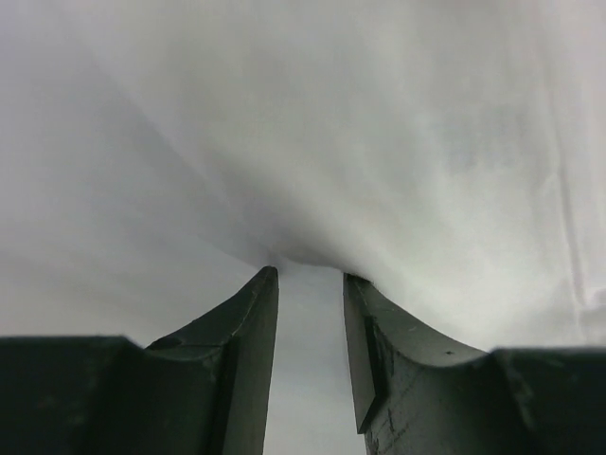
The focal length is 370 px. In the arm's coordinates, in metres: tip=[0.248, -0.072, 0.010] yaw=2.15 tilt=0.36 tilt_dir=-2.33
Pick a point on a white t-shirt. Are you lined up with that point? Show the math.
White t-shirt: at (303, 124)
Spot straight below the gripper: (310, 275)
Offset right in the image ≈ -0.001 m
Offset up in the image ≈ 0.062 m
Image right, in the arm's axes = (cos(yaw), sin(yaw)) = (cos(2.15), sin(2.15)) = (-0.547, 0.837)
Image up, in the arm's axes = (-sin(yaw), cos(yaw)) = (-0.837, -0.547)
Move = offset right × image right + offset up × image up = -0.001 × (-0.547, 0.837) + 0.062 × (-0.837, -0.547) = (-0.051, -0.035) m
Target = tip + move = (0.248, -0.072) + (-0.051, -0.035) = (0.197, -0.107) m
Length of the move = √((-0.051)² + (-0.035)²) = 0.062 m
Lined up (within 0.02 m)? 0.062 ≥ 0.02, so no
